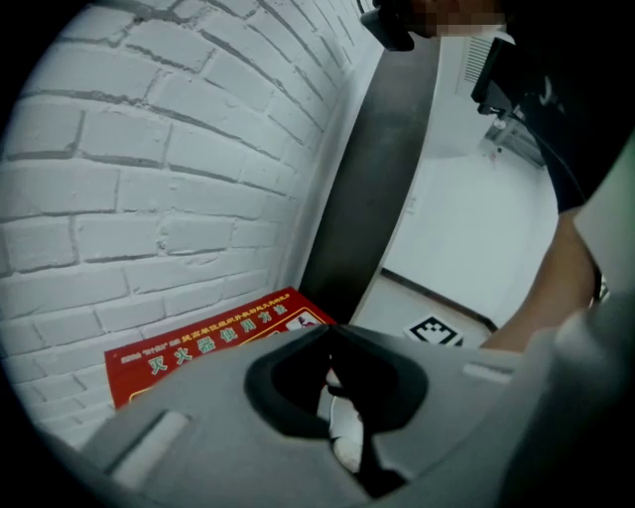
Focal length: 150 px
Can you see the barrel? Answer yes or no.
no
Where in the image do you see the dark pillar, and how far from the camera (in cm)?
(372, 178), 34 cm
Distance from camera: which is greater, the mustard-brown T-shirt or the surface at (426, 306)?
no mustard-brown T-shirt in this image
